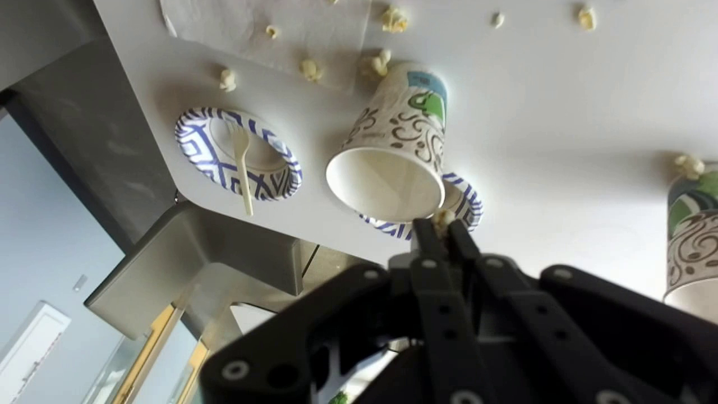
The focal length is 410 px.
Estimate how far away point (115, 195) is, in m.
2.41
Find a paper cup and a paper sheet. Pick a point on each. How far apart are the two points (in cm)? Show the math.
Paper cup: pixel (385, 171), depth ≈ 33.5 cm
Paper sheet: pixel (322, 27), depth ≈ 33.5 cm
Gap across the image ≈ 12.9 cm
Depth gap = 33.5 - 33.5 = 0.0 cm
Distance = √(gap across the image² + depth gap²) = √(12.9² + 0.0²) = 12.9 cm
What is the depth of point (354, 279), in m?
0.12
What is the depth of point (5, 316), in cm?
211.4
